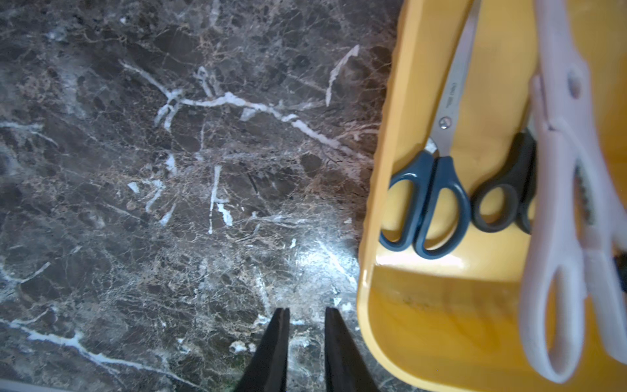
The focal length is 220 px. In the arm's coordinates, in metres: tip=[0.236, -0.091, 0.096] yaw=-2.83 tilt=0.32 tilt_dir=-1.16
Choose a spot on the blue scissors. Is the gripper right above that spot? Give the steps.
Blue scissors: at (429, 172)
Where the gripper would land: (310, 243)
Gap right in the image ≈ 0.084 m
Gap up in the image ≈ 0.055 m
Image right, in the arm's axes = (cos(yaw), sin(yaw)) = (cos(-2.83), sin(-2.83)) = (-0.952, -0.307)
Image up, in the arm's axes = (-sin(yaw), cos(yaw)) = (0.307, -0.952)
Move = gap right × image right + gap up × image up = 0.084 × (-0.952, -0.307) + 0.055 × (0.307, -0.952) = (-0.063, -0.078) m
New position = tip + move = (0.236, -0.091) + (-0.063, -0.078) = (0.173, -0.169) m
Length of the move = √((-0.063)² + (-0.078)²) = 0.100 m
Lined up (within 0.02 m)? 0.100 ≥ 0.02, so no
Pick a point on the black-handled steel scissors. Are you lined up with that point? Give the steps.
Black-handled steel scissors: at (514, 178)
Where the gripper would land: (310, 243)
Gap right in the image ≈ 0.141 m
Gap up in the image ≈ 0.051 m
Image right, in the arm's axes = (cos(yaw), sin(yaw)) = (cos(-2.83), sin(-2.83)) = (-0.952, -0.307)
Image up, in the arm's axes = (-sin(yaw), cos(yaw)) = (0.307, -0.952)
Move = gap right × image right + gap up × image up = 0.141 × (-0.952, -0.307) + 0.051 × (0.307, -0.952) = (-0.119, -0.092) m
New position = tip + move = (0.236, -0.091) + (-0.119, -0.092) = (0.117, -0.183) m
Length of the move = √((-0.119)² + (-0.092)²) = 0.150 m
Lined up (within 0.02 m)? 0.150 ≥ 0.02, so no
